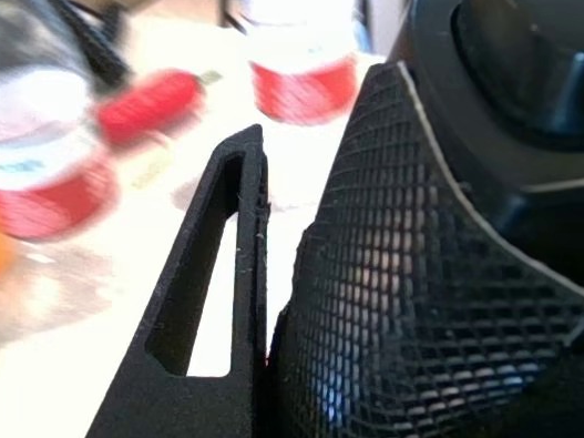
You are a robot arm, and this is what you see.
Report the depth value at the surface at 41,192. Tell me briefly. Roughly 329 millimetres.
What depth does the camera see the surface at 106,78 at? Tell me briefly. It's roughly 552 millimetres from the lens.
Need to know the nearer one: the surface at 166,87 or the surface at 42,240. Tell me briefly. The closer one is the surface at 42,240.
Given the surface at 257,83 and the surface at 22,17, return the one closer to the camera. Tell me briefly. Going with the surface at 22,17.
Camera-to-surface at 184,174 range? Tell me briefly. 480 millimetres from the camera.
how far apart the surface at 166,87 and the surface at 41,192
Tell me briefly. About 196 millimetres, straight-line.
